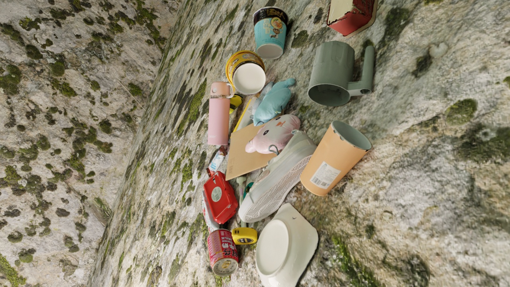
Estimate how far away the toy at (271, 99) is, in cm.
91.1
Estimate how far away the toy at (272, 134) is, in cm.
85.3
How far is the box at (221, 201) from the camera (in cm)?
101.7
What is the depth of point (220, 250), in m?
0.83
